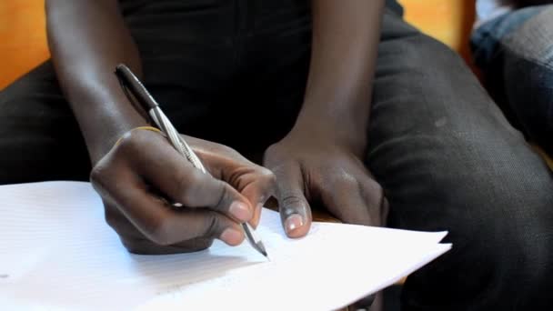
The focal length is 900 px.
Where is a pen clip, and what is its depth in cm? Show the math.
Position in the image: (132, 98)
Endpoints: (114, 72), (150, 124)
Apparent size = √((150 - 114)² + (124 - 72)²) = 63 px
Real size ≈ 3.7 cm
Distance from the camera = focal length × real size / apparent size = 900 × 3.7 / 63 = 52.9 cm
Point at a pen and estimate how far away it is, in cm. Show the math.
Position in the image: (170, 133)
Endpoints: (117, 65), (266, 256)
Apparent size = √((266 - 117)² + (256 - 65)²) = 242 px
Real size ≈ 12.8 cm
Distance from the camera = focal length × real size / apparent size = 900 × 12.8 / 242 = 47.6 cm
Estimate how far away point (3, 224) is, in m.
0.49
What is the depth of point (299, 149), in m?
0.56
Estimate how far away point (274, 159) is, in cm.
55.4
